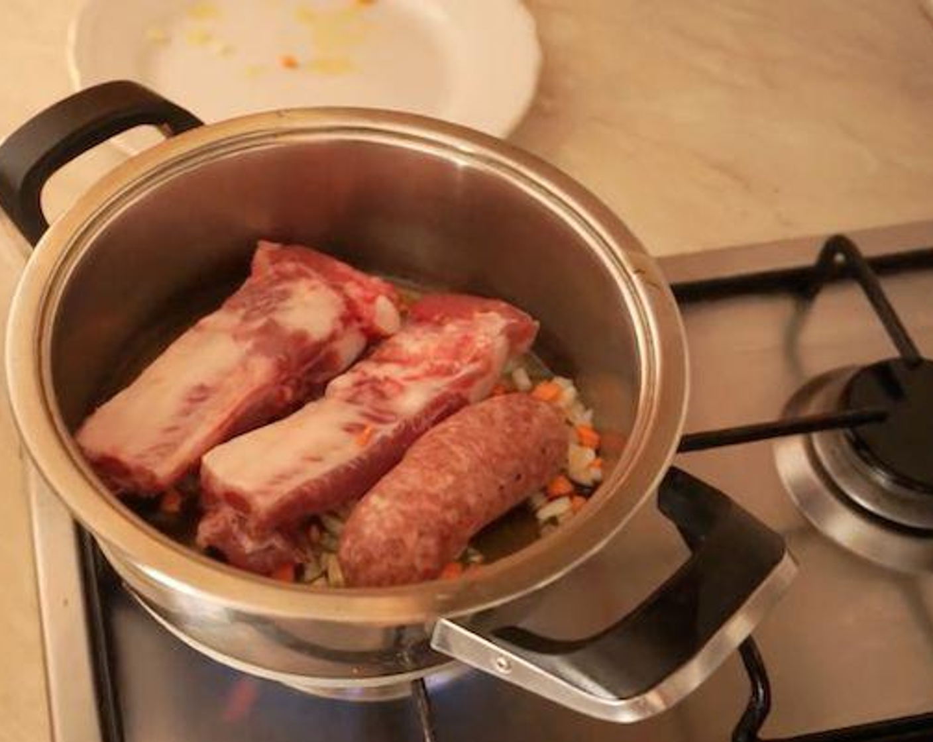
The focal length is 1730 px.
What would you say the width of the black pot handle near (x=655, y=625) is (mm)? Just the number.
59
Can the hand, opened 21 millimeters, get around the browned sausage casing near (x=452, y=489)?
no
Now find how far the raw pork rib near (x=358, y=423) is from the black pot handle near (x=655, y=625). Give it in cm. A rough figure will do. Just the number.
14
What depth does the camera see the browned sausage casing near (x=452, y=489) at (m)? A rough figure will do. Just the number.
0.56
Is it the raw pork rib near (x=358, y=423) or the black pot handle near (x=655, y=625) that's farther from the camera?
raw pork rib
